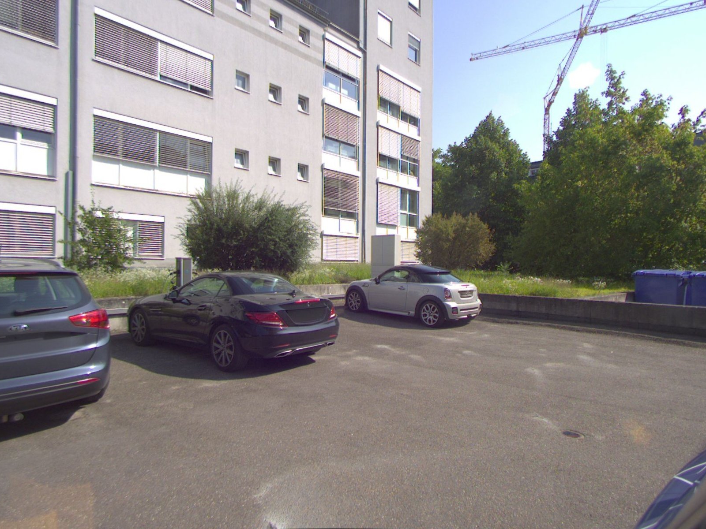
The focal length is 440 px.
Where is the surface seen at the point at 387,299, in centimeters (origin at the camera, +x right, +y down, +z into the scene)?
(86, 85, 1115)

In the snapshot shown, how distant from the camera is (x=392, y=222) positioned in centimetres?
2537

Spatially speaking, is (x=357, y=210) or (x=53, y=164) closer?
(x=53, y=164)

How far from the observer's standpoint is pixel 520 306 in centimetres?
1129

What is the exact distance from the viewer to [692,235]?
53.9 feet

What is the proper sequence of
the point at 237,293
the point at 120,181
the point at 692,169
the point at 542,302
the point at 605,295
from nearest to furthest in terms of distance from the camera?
the point at 237,293 < the point at 542,302 < the point at 605,295 < the point at 120,181 < the point at 692,169

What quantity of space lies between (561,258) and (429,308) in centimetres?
1101

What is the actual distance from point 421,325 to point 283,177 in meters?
11.3

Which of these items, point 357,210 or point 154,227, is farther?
point 357,210

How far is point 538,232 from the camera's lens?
61.4 ft

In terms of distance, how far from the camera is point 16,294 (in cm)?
364

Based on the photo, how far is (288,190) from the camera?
63.5ft

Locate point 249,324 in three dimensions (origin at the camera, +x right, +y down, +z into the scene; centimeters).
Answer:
(-134, 75, 562)

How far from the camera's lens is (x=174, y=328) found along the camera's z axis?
22.1 ft

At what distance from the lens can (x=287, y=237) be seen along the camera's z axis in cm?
1271

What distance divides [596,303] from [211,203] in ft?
34.1

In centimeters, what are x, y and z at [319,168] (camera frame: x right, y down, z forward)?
(-160, -439, 2077)

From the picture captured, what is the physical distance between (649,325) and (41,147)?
16.1m

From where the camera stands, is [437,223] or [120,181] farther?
[437,223]

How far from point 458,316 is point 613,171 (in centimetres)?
1137

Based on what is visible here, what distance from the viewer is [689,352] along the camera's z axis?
7.45 metres

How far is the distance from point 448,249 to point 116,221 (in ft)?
49.6

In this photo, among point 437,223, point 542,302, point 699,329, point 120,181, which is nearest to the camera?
point 699,329
